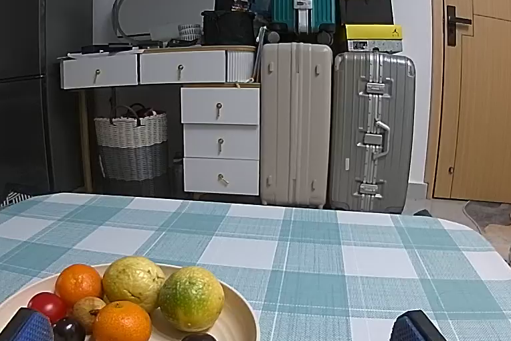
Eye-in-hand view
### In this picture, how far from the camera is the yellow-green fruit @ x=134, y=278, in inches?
12.2 in

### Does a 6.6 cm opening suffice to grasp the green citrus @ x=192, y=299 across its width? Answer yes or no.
Yes

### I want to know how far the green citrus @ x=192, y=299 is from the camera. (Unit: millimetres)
290 mm

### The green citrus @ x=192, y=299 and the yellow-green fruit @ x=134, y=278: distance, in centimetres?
5.2 cm

